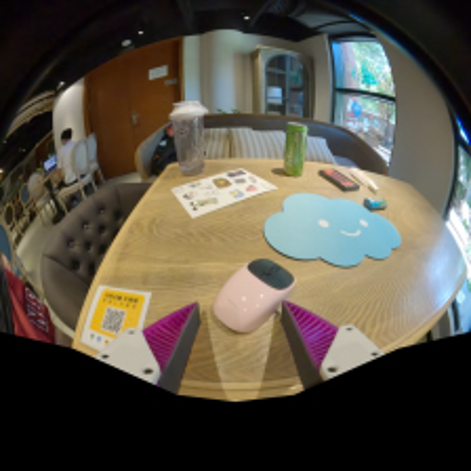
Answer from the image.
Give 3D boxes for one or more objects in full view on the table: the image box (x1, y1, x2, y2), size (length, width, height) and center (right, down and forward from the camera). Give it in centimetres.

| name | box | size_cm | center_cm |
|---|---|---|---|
| pink computer mouse | [212, 259, 294, 332] | [9.3, 5.6, 3.4] | [2.2, 6.7, 19.5] |

